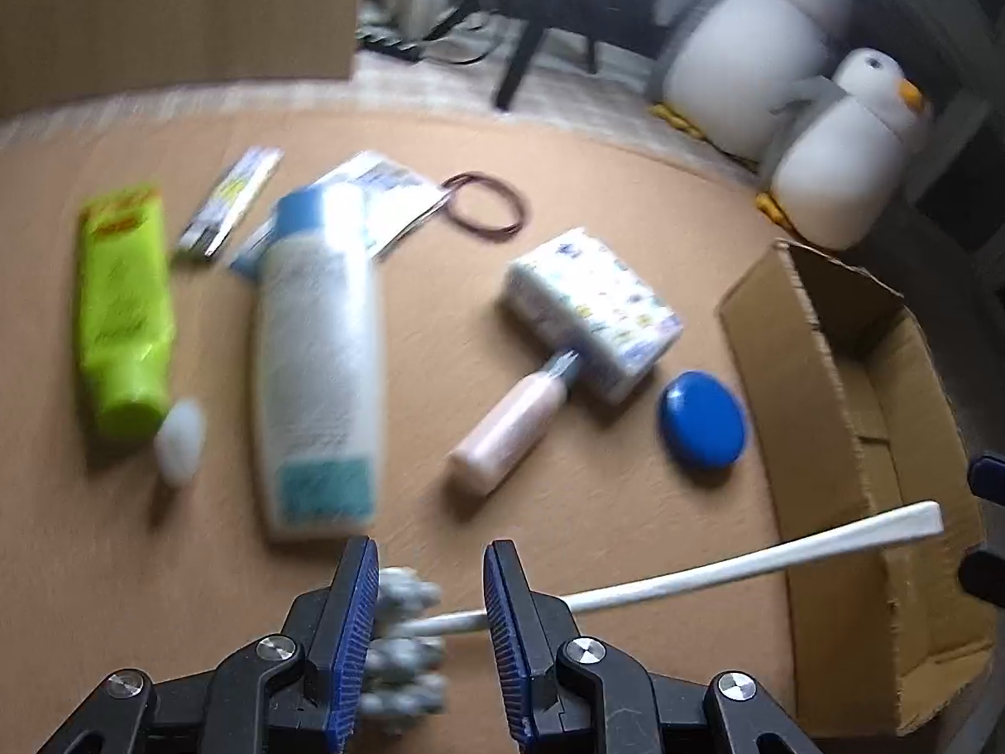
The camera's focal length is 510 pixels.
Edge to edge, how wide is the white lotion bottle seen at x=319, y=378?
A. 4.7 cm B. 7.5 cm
A
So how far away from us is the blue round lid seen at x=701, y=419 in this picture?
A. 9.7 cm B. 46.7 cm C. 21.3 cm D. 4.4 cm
C
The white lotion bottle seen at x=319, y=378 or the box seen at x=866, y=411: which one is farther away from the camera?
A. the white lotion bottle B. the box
B
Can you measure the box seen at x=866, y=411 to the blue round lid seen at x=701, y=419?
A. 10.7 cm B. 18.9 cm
B
